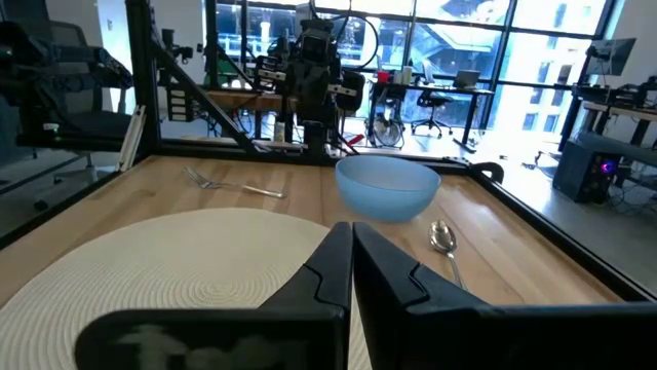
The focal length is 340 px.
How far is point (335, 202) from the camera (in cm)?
57.6
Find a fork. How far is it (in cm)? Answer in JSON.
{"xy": [203, 183], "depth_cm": 60.7}
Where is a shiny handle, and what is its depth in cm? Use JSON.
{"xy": [453, 260], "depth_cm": 43.6}
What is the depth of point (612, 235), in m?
2.441
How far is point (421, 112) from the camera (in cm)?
456.4
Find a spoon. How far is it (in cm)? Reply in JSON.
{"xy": [441, 234], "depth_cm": 46.7}
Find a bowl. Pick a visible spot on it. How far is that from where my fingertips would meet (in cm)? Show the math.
Where the fingertips would meet: pixel (358, 240), depth ≈ 10.9 cm
Bowl: pixel (400, 198), depth ≈ 48.6 cm
Forward = object depth - fingertip depth = 48.6 - 10.9 = 37.7 cm
Right of the fingertips ≈ 9.7 cm
Down from the fingertips ≈ 0.4 cm
Distance = √(forward² + right² + down²) = √(37.7² + 9.7² + 0.4²) = 38.9 cm
